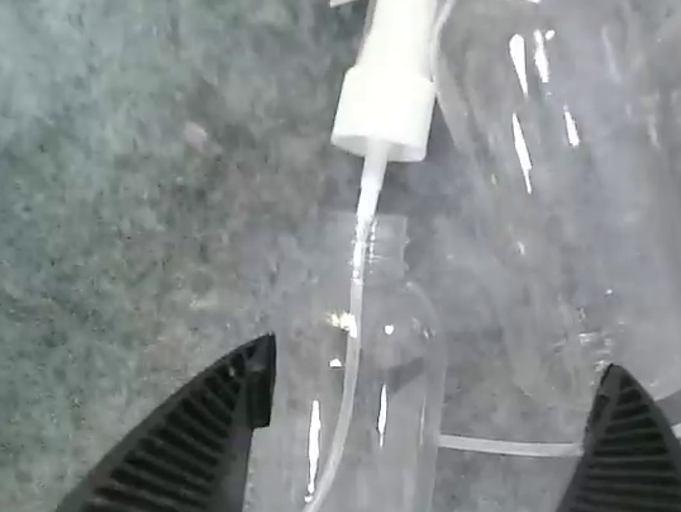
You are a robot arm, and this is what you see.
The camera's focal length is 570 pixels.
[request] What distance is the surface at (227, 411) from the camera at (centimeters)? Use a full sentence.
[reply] The surface at (227, 411) lies at roughly 10.3 cm from the camera.
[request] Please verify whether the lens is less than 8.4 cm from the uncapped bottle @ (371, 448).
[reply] No
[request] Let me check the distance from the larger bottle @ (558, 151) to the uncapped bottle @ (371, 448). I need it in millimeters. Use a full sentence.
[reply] The Euclidean distance from the larger bottle @ (558, 151) to the uncapped bottle @ (371, 448) measures 91 mm.
